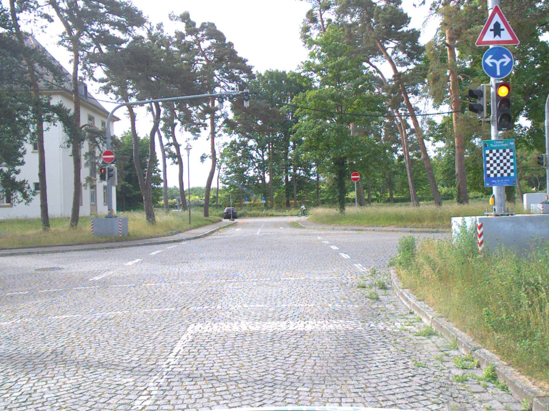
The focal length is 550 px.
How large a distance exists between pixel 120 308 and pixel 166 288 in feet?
6.30

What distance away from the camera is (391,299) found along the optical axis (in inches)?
356

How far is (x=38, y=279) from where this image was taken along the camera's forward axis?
1350cm

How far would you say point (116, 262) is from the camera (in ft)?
54.1

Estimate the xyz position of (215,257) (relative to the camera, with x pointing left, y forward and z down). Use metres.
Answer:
(1.75, 16.58, 1.49)

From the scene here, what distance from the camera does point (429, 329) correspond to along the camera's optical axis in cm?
672

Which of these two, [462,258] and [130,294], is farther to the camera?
[130,294]

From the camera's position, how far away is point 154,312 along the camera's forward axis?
8.20 m

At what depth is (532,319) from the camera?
5732 millimetres

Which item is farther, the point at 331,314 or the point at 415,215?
the point at 415,215

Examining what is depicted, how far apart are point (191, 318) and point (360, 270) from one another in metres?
5.77

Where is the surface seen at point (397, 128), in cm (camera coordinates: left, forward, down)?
(-1539, 6871, -917)

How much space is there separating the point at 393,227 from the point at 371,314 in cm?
2484

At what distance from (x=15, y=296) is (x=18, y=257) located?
10421 millimetres

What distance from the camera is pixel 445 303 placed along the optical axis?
7341mm

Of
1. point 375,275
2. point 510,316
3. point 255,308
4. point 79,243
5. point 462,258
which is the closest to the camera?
point 510,316

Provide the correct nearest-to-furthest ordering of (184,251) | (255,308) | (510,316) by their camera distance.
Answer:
1. (510,316)
2. (255,308)
3. (184,251)

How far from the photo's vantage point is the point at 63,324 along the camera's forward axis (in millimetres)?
7825

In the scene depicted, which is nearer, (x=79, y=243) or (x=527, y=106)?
(x=79, y=243)

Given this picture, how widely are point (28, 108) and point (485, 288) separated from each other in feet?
76.3

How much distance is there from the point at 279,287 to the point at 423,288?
277cm

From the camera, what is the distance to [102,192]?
203 feet

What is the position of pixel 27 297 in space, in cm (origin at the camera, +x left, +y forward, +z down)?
(477, 1087, 171)
